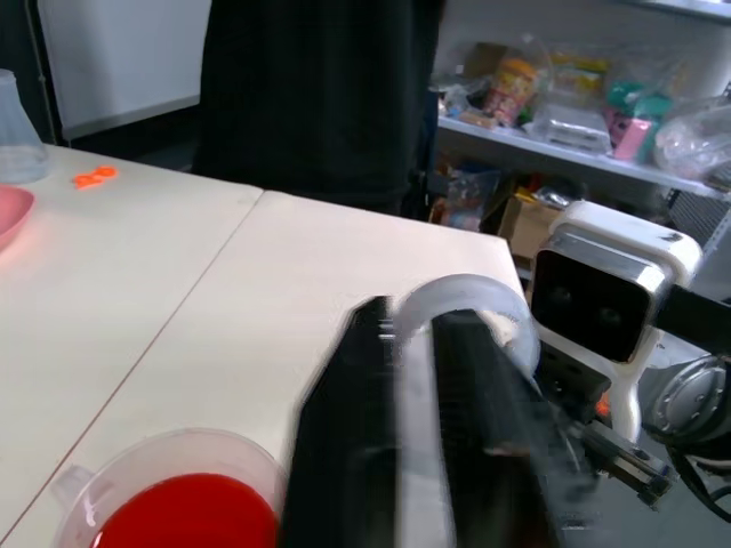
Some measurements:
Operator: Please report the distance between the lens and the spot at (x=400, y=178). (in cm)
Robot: 81.6 centimeters.
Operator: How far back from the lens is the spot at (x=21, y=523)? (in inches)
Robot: 10.5 inches.
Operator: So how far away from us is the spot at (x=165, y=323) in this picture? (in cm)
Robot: 42.6 centimeters.
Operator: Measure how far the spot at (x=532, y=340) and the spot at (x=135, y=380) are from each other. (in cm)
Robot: 35.5 centimeters.
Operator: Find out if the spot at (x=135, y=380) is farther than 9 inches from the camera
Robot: Yes.
